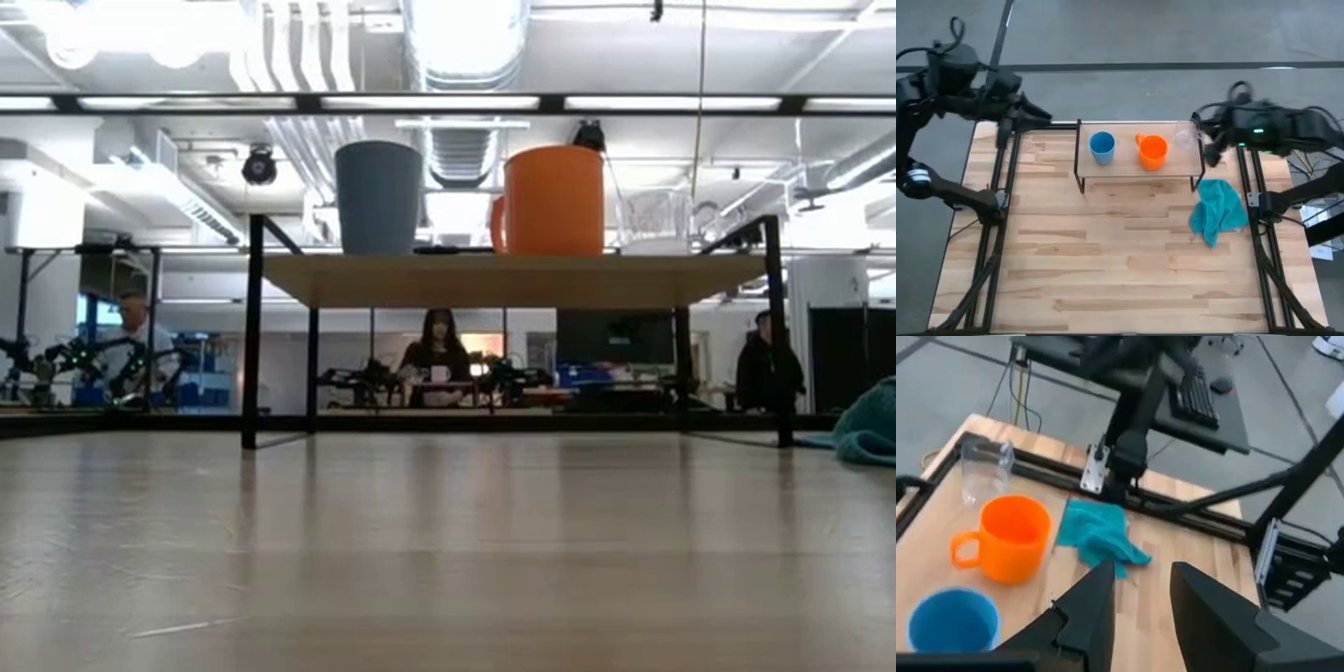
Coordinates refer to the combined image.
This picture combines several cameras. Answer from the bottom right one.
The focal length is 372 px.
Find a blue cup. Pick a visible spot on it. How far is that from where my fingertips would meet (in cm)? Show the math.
Where the fingertips would meet: at (1145, 577), depth ≈ 11.0 cm
Blue cup: at (953, 621), depth ≈ 37.3 cm
Forward = object depth - fingertip depth = 37.3 - 11.0 = 26.3 cm
Right of the fingertips ≈ -16.9 cm
Down from the fingertips ≈ 9.1 cm
Total distance = sqrt(forward^2 + right^2 + down^2) = sqrt(26.3^2 + (-16.9)^2 + 9.1^2) = 32.6 cm
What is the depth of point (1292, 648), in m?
0.059
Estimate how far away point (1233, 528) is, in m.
0.934
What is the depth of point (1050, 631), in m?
0.065
